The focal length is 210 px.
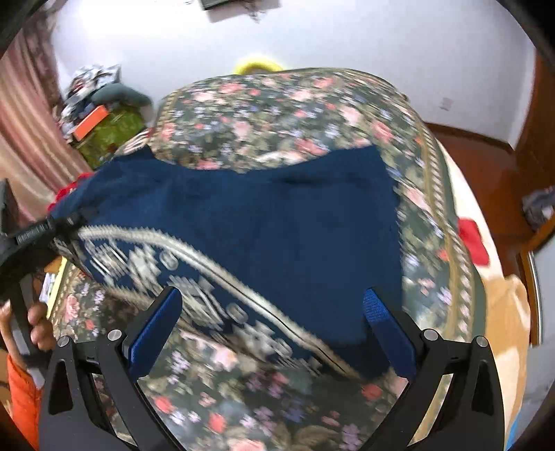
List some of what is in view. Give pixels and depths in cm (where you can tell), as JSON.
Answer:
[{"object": "large navy blue garment", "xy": [278, 222]}, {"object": "floral bedspread", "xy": [278, 114], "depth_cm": 43.5}]

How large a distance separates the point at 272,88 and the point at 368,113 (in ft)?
0.917

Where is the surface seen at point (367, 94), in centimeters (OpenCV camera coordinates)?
(22.4, -31.1, 38.5)

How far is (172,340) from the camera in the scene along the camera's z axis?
0.717 ft

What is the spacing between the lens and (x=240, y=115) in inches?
18.04

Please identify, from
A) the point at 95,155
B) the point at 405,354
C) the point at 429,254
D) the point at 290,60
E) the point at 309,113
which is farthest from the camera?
the point at 95,155

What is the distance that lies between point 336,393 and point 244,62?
146.9 centimetres

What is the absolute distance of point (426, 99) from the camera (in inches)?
36.88

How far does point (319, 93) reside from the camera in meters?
0.419

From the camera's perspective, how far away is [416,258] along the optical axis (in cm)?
21.2

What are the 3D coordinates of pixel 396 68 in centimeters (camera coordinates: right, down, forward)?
(75.7, -96.9, 84.3)

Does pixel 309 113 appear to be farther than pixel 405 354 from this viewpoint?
Yes

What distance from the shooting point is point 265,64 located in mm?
991

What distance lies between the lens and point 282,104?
0.448 m

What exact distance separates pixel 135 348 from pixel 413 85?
5.200 ft

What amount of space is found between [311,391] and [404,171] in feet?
1.227

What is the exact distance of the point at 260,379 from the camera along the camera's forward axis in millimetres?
176

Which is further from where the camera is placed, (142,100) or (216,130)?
(142,100)
